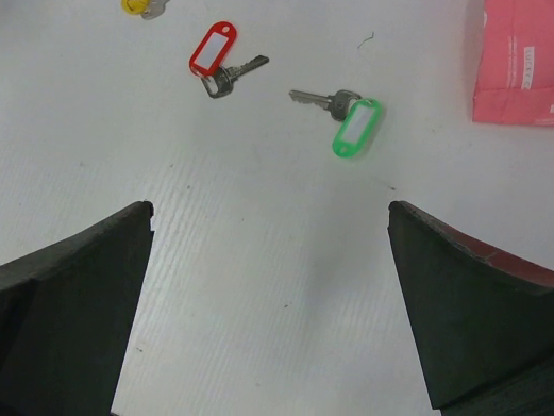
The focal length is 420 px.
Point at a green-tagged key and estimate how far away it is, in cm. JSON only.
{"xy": [356, 131], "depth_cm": 28.4}
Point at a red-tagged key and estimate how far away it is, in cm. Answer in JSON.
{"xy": [215, 46], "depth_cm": 31.6}
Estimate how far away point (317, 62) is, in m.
0.308
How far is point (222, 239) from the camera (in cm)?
29.1
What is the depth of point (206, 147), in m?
0.304
